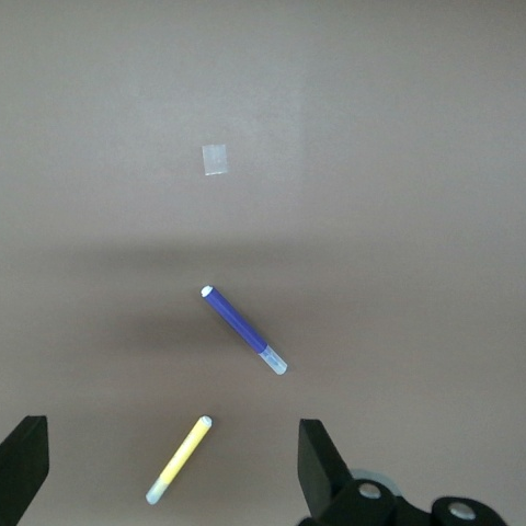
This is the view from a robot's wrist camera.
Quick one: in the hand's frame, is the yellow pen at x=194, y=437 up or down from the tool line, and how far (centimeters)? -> Move 16.7 cm down.
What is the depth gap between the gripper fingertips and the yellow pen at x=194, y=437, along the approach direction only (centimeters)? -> About 32.2 cm, forward only.
